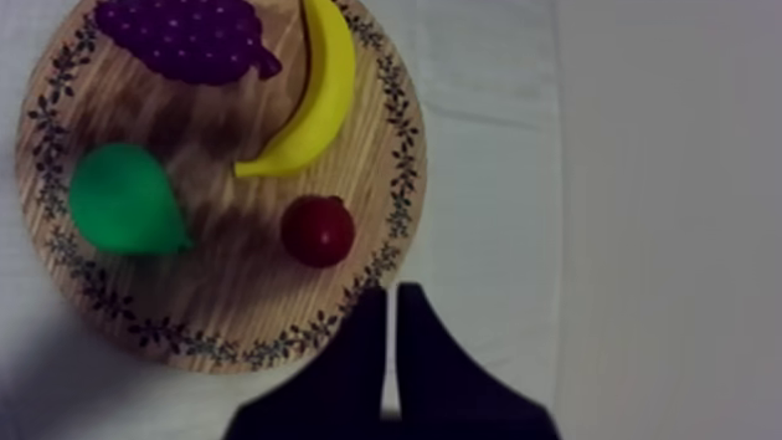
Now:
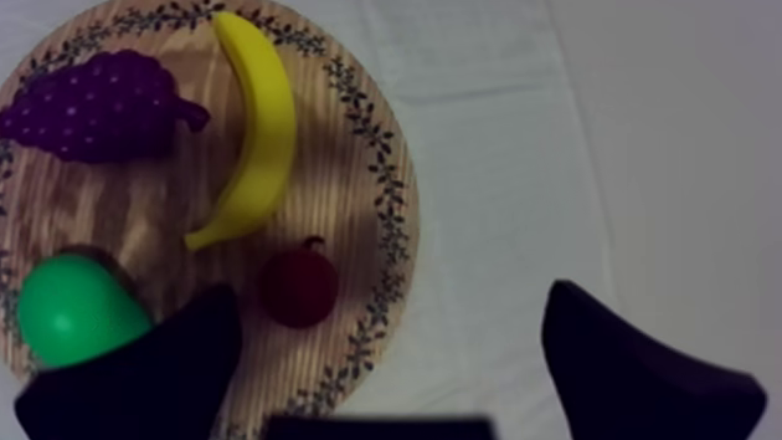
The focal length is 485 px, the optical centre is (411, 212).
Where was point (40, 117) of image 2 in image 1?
[144, 19]
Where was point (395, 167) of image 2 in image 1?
[413, 158]
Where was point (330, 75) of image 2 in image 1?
[380, 68]
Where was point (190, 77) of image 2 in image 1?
[269, 33]
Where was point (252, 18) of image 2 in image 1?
[331, 0]
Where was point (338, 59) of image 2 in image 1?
[389, 56]
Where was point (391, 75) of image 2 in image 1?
[425, 83]
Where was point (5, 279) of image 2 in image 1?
[54, 153]
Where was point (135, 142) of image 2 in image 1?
[221, 69]
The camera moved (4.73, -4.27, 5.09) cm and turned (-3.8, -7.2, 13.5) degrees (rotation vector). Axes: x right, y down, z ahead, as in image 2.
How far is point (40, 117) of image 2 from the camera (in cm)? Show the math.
Same point in image 1: (144, 19)
Lens distortion: too large to triangulate
Estimated depth ≈ 19.7 cm
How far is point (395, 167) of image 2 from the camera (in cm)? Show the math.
Same point in image 1: (413, 158)
Lens distortion: small
With the camera's turn undone = (413, 158) rotated by (3.8, 7.2, -13.5) degrees = (457, 119)
Parallax in x = 457 - 395 = 62 px
Pixels from centre = 457 - 411 = 46 px
Depth = (focal length × move right - pixels from centre × move ahead) / parallax = (485 × 4.73 - 46 × 5.09) / 62 = (2294.05 - 234.14) / 62 = 2059.91 / 62 = 33.2 cm
